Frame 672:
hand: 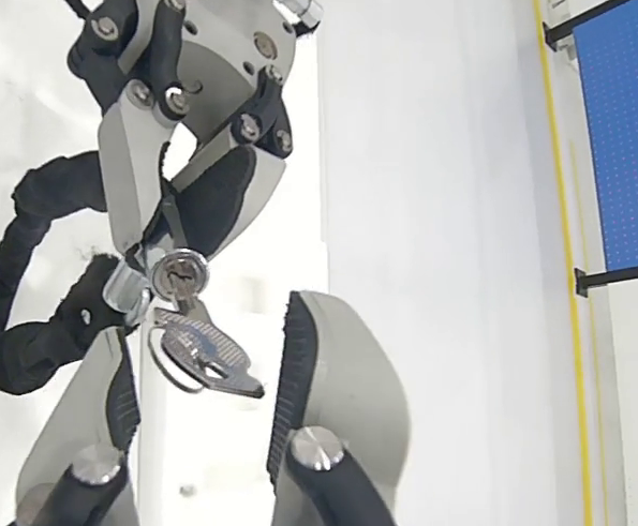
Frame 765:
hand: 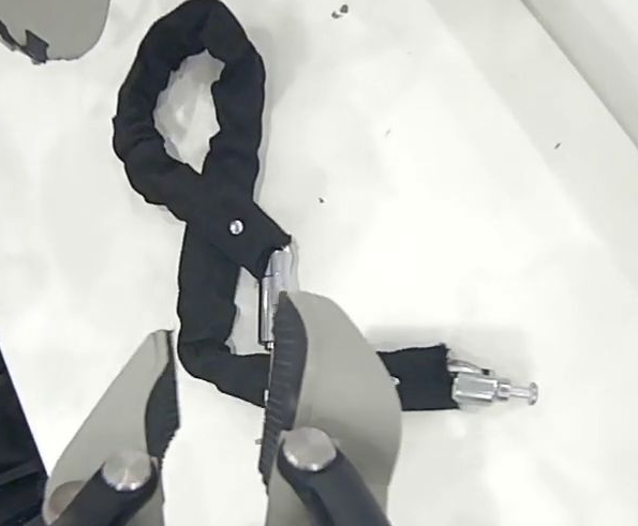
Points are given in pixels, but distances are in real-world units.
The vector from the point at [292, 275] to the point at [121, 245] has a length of 0.1 m.
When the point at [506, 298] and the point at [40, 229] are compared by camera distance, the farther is the point at [40, 229].
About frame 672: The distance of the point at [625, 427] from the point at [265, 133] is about 3.3 m.
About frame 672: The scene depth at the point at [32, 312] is 0.4 m.
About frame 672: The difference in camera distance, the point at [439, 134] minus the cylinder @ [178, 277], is 2.1 m.
